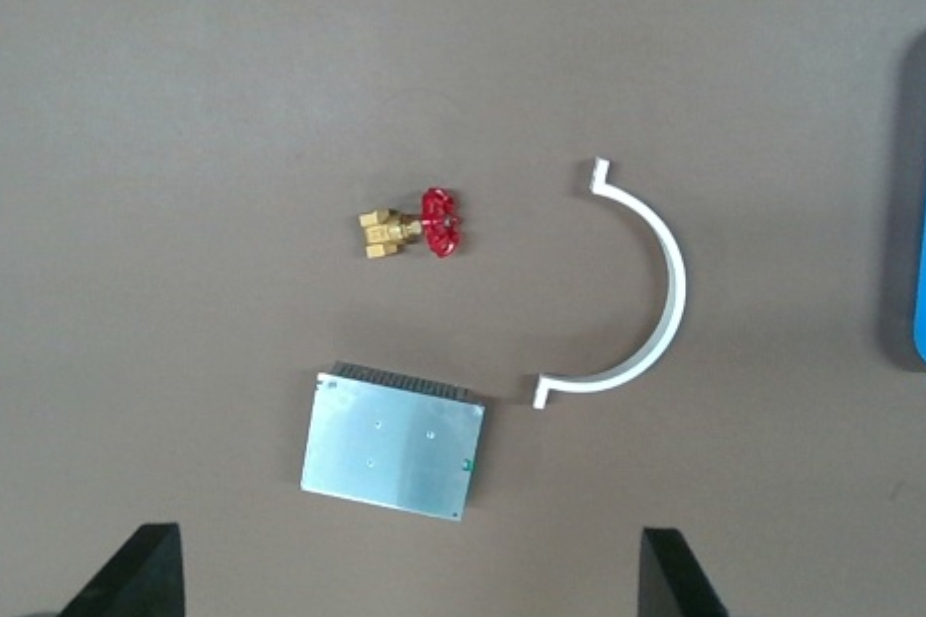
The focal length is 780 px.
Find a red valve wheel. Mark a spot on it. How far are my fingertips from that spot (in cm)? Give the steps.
Where the fingertips would meet: at (410, 570), depth ≈ 16.4 cm
Red valve wheel: at (441, 219), depth ≈ 56.6 cm
Ahead = object depth - fingertip depth = 56.6 - 16.4 = 40.2 cm
Right of the fingertips ≈ -0.2 cm
Down from the fingertips ≈ -10.4 cm
Total distance = √(ahead² + right² + down²) = √(40.2² + (-0.2)² + (-10.4)²) = 41.5 cm
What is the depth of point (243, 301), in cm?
62.6
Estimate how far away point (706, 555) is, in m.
0.64
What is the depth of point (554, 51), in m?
0.58
